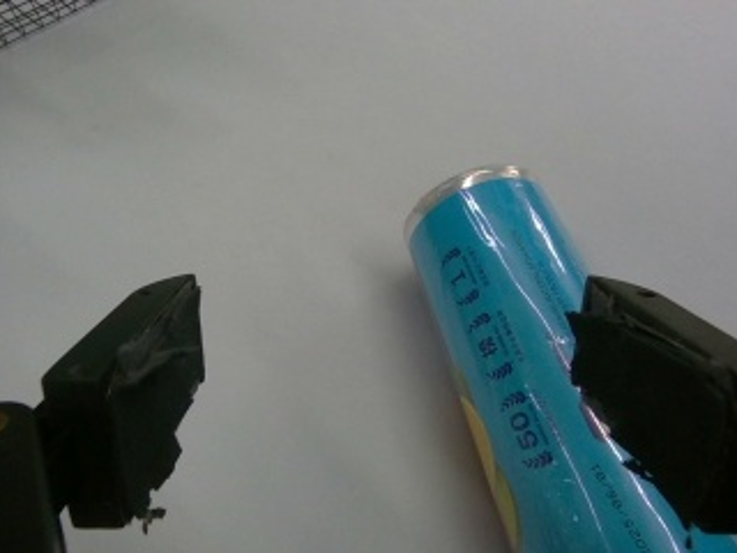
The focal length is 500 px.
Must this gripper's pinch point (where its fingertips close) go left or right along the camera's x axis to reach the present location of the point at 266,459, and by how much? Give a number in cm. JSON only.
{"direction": "left", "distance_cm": 4.3}

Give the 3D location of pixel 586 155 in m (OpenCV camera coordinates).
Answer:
(0.117, -0.066, 0.276)

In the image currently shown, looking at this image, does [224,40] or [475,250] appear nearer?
[475,250]

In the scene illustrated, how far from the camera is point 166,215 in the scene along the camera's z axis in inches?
9.80

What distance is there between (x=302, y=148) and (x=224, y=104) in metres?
0.060

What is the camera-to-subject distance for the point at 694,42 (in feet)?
1.080

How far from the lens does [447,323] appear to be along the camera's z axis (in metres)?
0.179

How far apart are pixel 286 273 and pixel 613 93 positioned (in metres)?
0.223

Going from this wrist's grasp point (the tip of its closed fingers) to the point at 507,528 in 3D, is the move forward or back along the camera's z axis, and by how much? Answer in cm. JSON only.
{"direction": "forward", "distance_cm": 4.0}

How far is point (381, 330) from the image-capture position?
0.719 ft

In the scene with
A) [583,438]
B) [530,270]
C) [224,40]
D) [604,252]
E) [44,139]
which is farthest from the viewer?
[224,40]

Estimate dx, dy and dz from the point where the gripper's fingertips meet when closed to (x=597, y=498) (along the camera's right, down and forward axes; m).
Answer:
(0.055, 0.050, 0.018)

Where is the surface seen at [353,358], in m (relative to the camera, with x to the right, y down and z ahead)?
(-0.007, 0.035, 0.212)

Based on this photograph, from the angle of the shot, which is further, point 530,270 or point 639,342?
point 530,270

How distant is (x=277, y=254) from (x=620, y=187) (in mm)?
179

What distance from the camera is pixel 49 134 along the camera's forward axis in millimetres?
276

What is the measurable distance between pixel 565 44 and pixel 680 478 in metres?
0.320

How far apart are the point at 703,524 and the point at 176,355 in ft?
0.261

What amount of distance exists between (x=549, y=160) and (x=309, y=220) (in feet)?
0.438

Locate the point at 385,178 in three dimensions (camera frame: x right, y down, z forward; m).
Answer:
(0.009, -0.052, 0.265)

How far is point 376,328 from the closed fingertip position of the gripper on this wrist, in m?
0.109

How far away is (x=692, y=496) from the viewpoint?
0.232ft

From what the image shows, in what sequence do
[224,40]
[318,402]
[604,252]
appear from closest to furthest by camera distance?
1. [318,402]
2. [604,252]
3. [224,40]

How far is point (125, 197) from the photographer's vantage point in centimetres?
25.4

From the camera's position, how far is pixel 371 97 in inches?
11.69

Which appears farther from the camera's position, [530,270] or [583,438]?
[530,270]

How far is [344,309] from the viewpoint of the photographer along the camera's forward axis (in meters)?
0.224
